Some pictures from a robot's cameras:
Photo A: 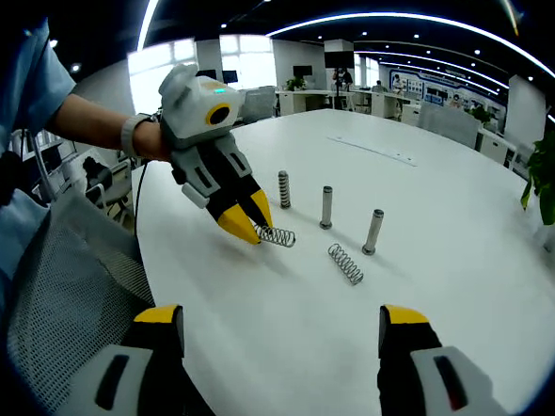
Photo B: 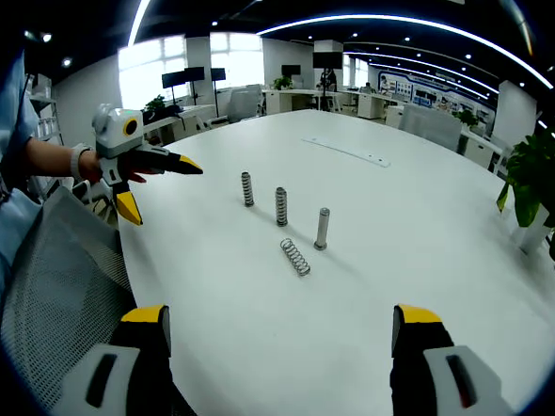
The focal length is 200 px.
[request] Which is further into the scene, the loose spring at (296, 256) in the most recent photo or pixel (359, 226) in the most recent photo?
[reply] pixel (359, 226) in the most recent photo
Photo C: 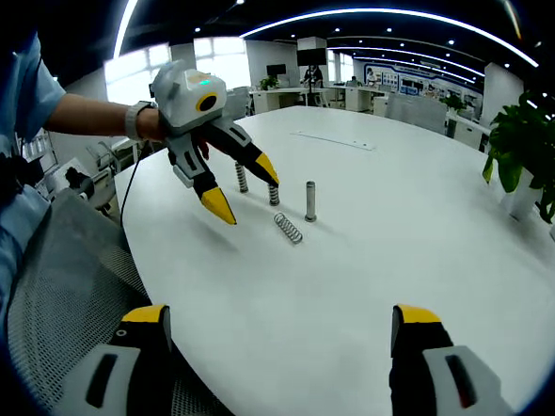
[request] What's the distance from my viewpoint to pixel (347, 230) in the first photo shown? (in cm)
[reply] 25.5 cm
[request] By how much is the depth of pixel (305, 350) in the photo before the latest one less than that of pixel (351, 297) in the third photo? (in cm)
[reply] 3.1 cm
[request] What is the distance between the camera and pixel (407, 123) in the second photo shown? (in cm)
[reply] 103.8 cm
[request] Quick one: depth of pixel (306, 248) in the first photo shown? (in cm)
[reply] 24.0 cm
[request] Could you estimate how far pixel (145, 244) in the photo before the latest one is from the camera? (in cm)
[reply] 26.8 cm
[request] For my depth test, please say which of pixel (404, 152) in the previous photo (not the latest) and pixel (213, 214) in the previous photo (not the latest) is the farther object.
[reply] pixel (404, 152) in the previous photo (not the latest)
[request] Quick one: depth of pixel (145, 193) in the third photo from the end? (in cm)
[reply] 42.6 cm
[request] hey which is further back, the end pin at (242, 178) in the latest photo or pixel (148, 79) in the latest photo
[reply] pixel (148, 79) in the latest photo
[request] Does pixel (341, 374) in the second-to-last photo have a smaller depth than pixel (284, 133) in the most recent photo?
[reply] yep
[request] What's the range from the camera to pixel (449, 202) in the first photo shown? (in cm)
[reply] 27.7 cm
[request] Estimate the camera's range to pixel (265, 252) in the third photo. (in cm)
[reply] 24.4 cm
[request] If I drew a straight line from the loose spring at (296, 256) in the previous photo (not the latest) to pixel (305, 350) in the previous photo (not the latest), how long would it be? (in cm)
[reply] 11.4 cm
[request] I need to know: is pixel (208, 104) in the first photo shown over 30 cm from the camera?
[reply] nope
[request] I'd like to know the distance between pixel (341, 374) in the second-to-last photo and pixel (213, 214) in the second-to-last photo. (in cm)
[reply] 29.5 cm
